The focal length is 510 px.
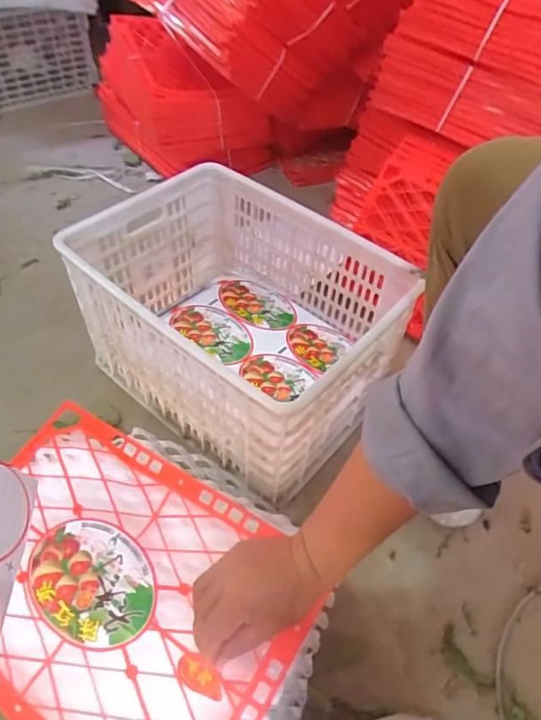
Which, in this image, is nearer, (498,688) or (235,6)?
(498,688)

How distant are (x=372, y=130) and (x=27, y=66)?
3.612ft

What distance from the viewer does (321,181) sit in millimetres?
1393

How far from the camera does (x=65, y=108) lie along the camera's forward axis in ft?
5.20

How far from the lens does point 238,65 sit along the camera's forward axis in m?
1.05

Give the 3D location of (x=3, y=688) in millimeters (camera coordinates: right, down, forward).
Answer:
(-268, 331, 519)

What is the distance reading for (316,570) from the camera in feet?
1.50

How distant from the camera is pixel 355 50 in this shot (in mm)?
1177

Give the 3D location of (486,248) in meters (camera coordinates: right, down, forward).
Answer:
(0.139, -0.071, 0.321)

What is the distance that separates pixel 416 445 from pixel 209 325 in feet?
1.87

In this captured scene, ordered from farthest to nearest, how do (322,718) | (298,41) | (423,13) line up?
(298,41)
(423,13)
(322,718)

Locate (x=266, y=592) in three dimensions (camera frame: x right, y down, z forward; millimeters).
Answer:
(-3, 203, 445)

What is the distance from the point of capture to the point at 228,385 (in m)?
0.62

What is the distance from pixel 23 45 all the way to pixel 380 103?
43.43 inches

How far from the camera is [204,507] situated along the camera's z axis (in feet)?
1.89

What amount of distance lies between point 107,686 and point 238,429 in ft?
1.03

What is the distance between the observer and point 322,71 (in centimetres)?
119.2

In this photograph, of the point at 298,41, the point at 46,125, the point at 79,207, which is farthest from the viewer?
the point at 46,125

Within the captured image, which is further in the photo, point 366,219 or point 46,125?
point 46,125

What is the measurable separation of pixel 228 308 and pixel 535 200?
0.67 meters

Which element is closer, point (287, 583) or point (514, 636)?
point (287, 583)

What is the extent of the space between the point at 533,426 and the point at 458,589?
50.9 centimetres

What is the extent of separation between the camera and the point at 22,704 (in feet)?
1.68
